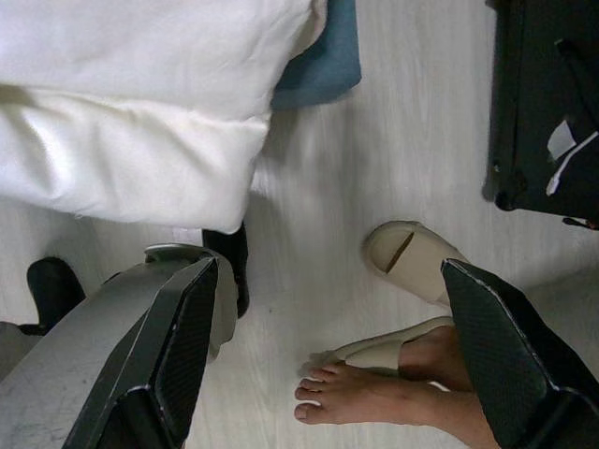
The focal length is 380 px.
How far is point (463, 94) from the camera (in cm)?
63.1
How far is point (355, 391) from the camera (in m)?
0.577
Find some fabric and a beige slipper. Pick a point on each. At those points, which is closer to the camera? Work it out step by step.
Fabric: at (134, 121), depth ~ 19.1 cm
Beige slipper: at (404, 253), depth ~ 60.3 cm
Comparison: 19.1 < 60.3
Answer: fabric
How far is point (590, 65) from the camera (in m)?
0.431
